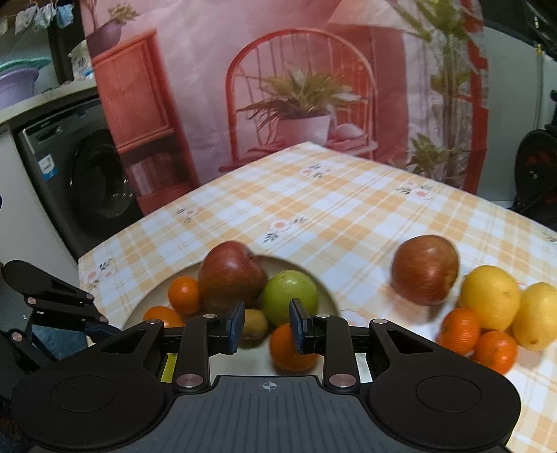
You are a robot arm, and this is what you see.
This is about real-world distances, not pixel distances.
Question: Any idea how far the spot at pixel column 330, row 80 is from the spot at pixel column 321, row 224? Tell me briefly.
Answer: Somewhere around 47.3 centimetres.

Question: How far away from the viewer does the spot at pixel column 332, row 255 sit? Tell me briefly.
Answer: Close to 28.4 centimetres.

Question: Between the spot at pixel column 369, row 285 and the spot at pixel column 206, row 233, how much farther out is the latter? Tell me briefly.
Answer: About 12.5 centimetres.

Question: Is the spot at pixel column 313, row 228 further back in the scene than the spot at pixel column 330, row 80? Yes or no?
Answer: no

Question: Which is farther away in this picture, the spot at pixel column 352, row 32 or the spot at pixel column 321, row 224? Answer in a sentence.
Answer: The spot at pixel column 352, row 32 is the more distant one.

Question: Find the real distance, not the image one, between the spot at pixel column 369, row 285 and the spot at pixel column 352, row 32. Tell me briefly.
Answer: Estimated: 64.7 centimetres.

